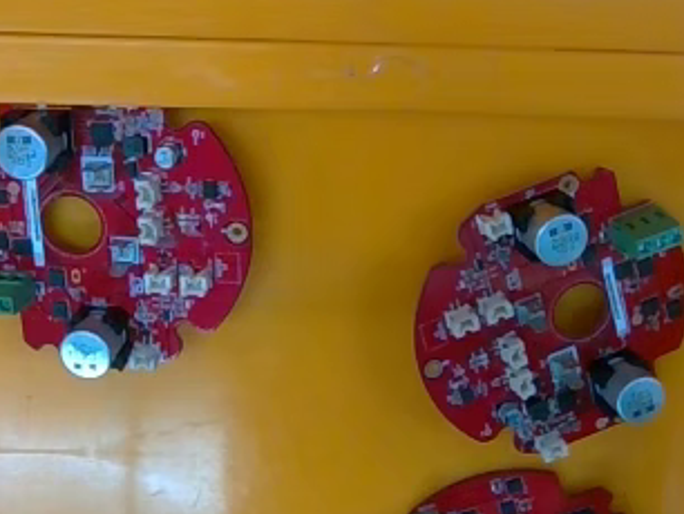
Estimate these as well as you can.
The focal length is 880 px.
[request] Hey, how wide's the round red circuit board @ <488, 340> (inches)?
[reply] 3.5
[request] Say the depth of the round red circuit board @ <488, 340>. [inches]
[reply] 10.6
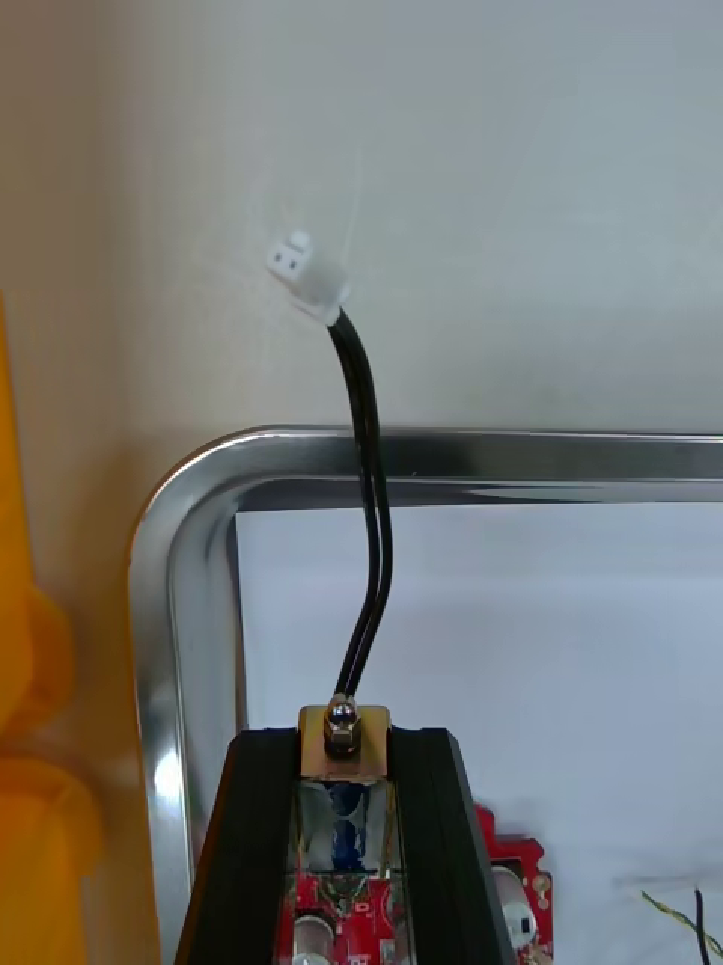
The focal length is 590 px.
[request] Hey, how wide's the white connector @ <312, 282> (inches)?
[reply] 0.5
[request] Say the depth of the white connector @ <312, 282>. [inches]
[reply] 6.0
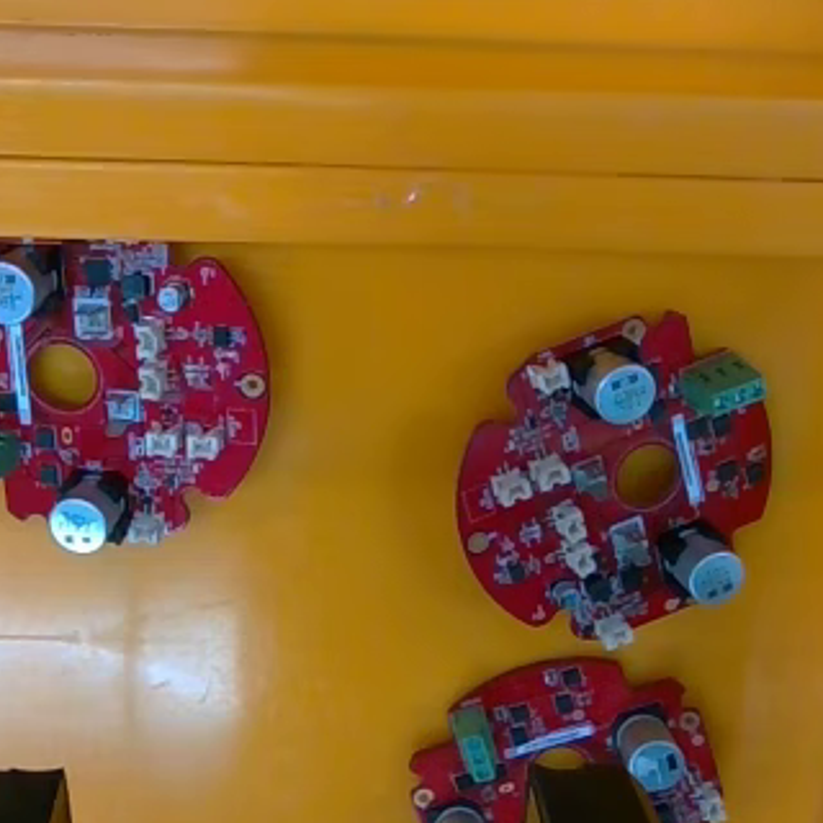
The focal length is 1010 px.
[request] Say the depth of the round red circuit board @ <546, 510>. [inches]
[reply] 10.6
